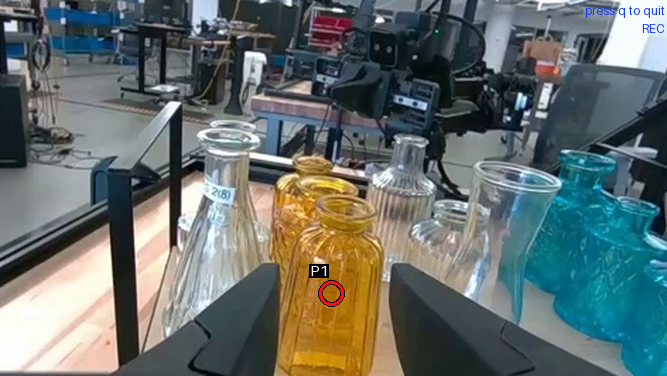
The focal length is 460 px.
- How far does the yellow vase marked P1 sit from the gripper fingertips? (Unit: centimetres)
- Around 16.2 cm.
